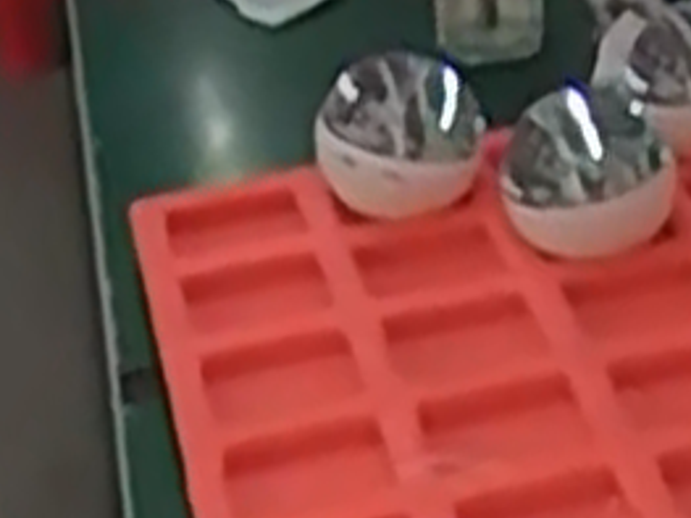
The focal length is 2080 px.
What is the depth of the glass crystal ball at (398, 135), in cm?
95.0
